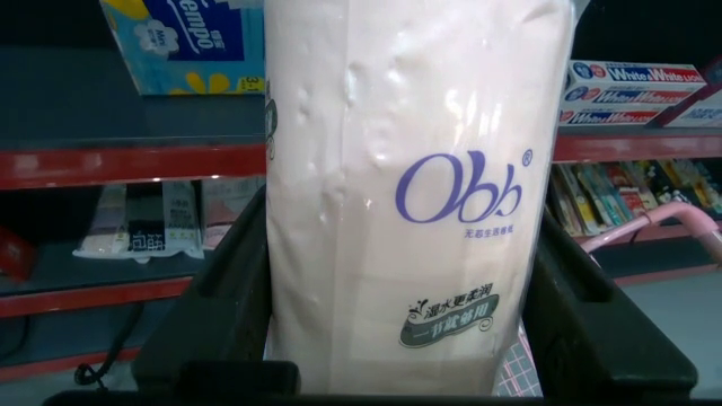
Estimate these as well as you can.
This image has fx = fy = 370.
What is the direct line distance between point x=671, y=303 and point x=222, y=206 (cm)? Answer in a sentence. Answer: The straight-line distance between point x=671, y=303 and point x=222, y=206 is 164.2 centimeters.
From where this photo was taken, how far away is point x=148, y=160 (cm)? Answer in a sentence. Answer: Relative to the camera, point x=148, y=160 sits at a depth of 37.6 centimeters.
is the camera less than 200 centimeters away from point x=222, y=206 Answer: yes
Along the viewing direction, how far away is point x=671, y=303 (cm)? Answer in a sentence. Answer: From the viewpoint of this photo, point x=671, y=303 is 138.7 centimeters away.
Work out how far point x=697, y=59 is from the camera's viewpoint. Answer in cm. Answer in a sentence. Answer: Looking through the camera, point x=697, y=59 is about 54.2 centimeters away.
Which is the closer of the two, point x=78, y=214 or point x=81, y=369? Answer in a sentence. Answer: Checking point x=78, y=214 against point x=81, y=369, the one with less depth is point x=78, y=214.
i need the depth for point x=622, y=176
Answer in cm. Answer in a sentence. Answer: From the look of it, point x=622, y=176 is 107.7 centimeters from the camera.
